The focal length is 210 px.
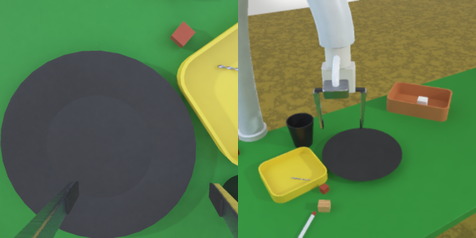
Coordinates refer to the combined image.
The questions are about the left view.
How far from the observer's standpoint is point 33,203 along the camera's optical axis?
0.890 ft

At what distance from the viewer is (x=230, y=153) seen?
24.6cm

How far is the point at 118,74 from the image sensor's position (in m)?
0.234

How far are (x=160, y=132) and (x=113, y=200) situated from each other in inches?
4.19

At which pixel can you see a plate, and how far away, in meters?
(99, 142), 0.260 meters

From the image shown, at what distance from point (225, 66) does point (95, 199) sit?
0.223 metres

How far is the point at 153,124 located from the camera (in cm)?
24.5

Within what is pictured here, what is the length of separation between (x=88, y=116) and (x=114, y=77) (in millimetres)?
56

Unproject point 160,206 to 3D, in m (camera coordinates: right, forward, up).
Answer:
(0.050, 0.256, -0.106)

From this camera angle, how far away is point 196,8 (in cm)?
22.3

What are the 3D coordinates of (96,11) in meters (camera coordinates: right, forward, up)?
(-0.024, 0.235, 0.117)

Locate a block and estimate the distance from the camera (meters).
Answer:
(182, 34), 0.216 meters

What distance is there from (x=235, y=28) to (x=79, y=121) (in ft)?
0.633

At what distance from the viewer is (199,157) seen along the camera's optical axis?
25.4cm

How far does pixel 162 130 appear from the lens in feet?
0.798

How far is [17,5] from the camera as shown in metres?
0.243
